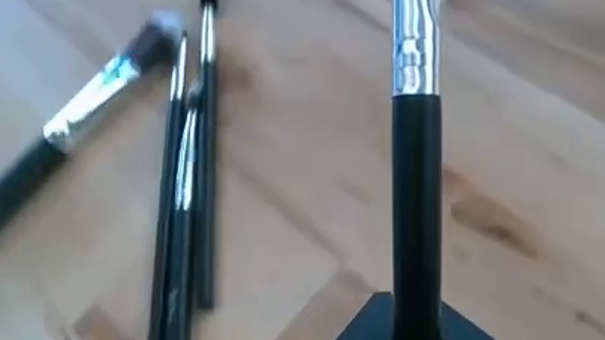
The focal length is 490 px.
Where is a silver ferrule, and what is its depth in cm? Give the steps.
Pixel: (63, 131)
Edge pixels: (52, 144), (132, 64)
Size in the image = √((132 - 52)² + (144 - 64)²) = 113 px
Actual size ≈ 4.7 cm
Depth = focal length · actual size / size in the image = 490 · 4.7 / 113 = 20.4 cm
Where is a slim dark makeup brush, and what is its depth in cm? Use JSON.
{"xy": [177, 90], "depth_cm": 20.3}
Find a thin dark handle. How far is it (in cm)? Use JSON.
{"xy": [6, 195], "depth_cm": 19.7}
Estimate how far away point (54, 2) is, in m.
0.246
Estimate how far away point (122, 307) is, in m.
0.177
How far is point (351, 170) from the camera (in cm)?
17.8
